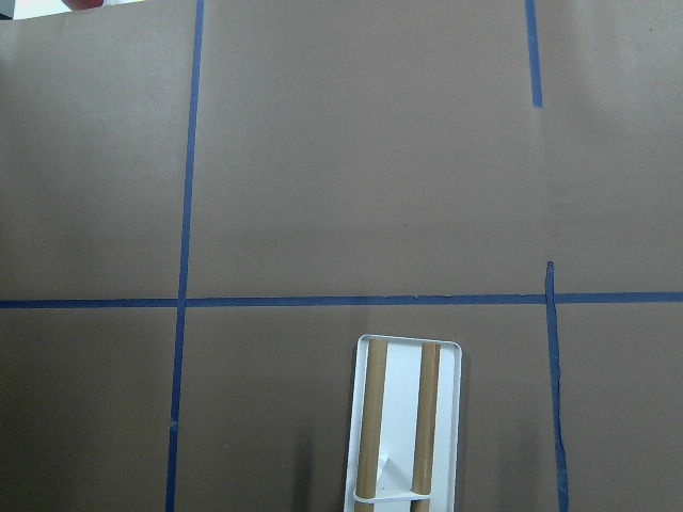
[request] i need the depth for the surface at (429, 369)
(in metres) No need to be exact. Just the number.
[reply] 0.40
[request] What's the camera depth reading for the surface at (223, 124)? (in metres) No need to be exact. Just the number.
[reply] 0.61
[request] Give me the range from the camera to the surface at (158, 491). (in metres) No need to be exact. Just the number.
[reply] 0.54
[request] distance the surface at (568, 124) and the surface at (638, 164)
(in metres) No need to be exact. Just the number.
[reply] 0.08
[request] I want to know how far the surface at (454, 370) is from the camera. (in metres) No need to be exact. Just the number.
[reply] 0.50
[request] I want to know how far the surface at (638, 164) is from the camera. (in metres) No need to be exact. Just the number.
[reply] 0.51
[request] distance from camera to the surface at (193, 352)? (in metres) No need to be exact. Just the number.
[reply] 0.56
